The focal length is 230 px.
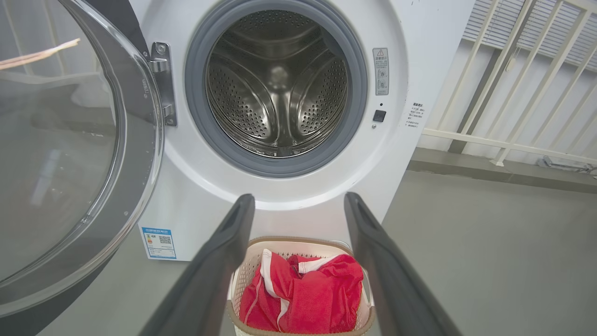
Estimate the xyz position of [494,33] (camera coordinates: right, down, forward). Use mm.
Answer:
(1130, -868, 1263)

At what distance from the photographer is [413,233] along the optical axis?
94.7 cm

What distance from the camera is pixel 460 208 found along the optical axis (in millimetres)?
1186

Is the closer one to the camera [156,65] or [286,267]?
[156,65]

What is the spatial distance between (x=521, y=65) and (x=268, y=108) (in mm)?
1678

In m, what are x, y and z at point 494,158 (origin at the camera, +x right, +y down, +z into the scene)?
(1.457, -0.168, 1.673)

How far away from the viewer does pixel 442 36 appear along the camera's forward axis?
0.389 m

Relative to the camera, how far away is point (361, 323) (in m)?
0.474

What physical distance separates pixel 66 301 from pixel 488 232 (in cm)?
141.0

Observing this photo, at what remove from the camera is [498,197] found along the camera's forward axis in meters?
1.373

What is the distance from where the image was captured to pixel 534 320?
66.9 cm

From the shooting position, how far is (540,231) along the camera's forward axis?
111.0cm

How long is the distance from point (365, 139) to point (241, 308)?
48.5 centimetres

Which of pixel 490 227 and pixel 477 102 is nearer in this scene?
pixel 490 227

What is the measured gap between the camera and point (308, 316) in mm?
475

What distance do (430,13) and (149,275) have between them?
865 mm
